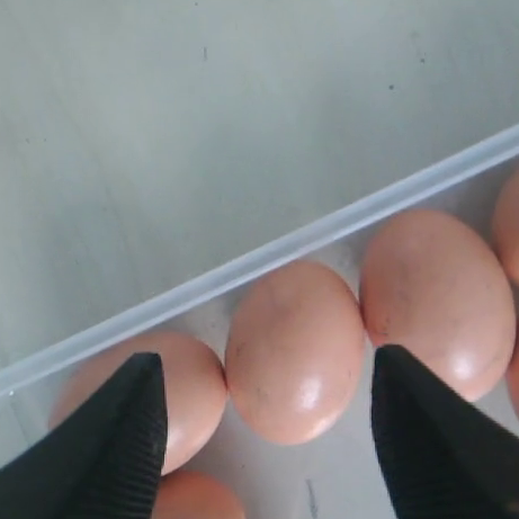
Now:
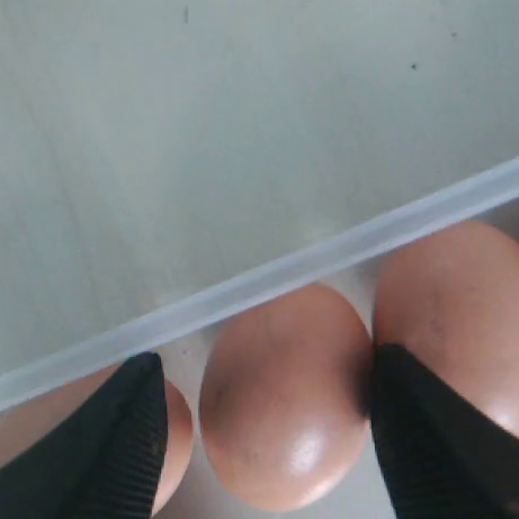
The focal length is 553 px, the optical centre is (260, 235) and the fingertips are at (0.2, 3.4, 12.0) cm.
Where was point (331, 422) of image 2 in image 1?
[327, 369]
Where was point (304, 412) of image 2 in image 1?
[305, 361]
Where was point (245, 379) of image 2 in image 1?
[258, 338]
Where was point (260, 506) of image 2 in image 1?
[273, 439]
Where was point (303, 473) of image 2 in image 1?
[306, 410]
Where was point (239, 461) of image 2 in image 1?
[253, 399]
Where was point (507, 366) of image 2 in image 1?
[460, 323]
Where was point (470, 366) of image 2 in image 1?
[431, 325]
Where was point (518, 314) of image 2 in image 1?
[468, 278]
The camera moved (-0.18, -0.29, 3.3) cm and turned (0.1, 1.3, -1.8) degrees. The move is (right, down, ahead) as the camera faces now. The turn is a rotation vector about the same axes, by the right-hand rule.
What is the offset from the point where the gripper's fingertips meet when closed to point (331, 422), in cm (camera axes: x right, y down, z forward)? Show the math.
In image 1: (327, 369)
Lens distortion: small
Without the rotation = (327, 369) rotated by (-0.1, -1.3, 1.8) degrees = (310, 372)
Shift in y = 372 - 422 = -50 px
Pixels from centre = 372 - 235 = 137 px
Depth = (focal length · move down - pixels from centre · move ahead) / shift = (553 · (-0.29) - 137 · 3.3) / (-50) = (-160.37 - 452.1) / (-50) = -612.47 / (-50) = 12.2 cm
Right of the camera = (x - centre x) · depth / focal length = (331 - 260) · 12.2 / 553 = 1.6 cm
Down from the camera = (y - centre y) · depth / focal length = (422 - 235) · 12.2 / 553 = 4.1 cm
Offset = (right, down, depth) - fingertips = (1.6, 4.1, 12.2) - (0.2, 3.4, 12.0) = (1.4, 0.7, 0.2) cm
Between the fingers? yes
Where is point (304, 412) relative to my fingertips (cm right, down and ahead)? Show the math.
In image 1: (305, 361)
Lens distortion: small
Without the rotation = (305, 361) rotated by (-0.1, -1.3, 1.8) degrees = (288, 363)
Shift in y = 363 - 412 = -49 px
Pixels from centre = 363 - 235 = 128 px
Depth = (focal length · move down - pixels from centre · move ahead) / shift = (553 · (-0.29) - 128 · 3.3) / (-49) = (-160.37 - 422.4) / (-49) = -582.77 / (-49) = 11.9 cm
Right of the camera = (x - centre x) · depth / focal length = (304 - 260) · 11.9 / 553 = 0.9 cm
Down from the camera = (y - centre y) · depth / focal length = (412 - 235) · 11.9 / 553 = 3.8 cm
Offset = (right, down, depth) - fingertips = (0.9, 3.8, 11.9) - (0.2, 3.4, 12.0) = (0.7, 0.4, -0.1) cm
Between the fingers? yes
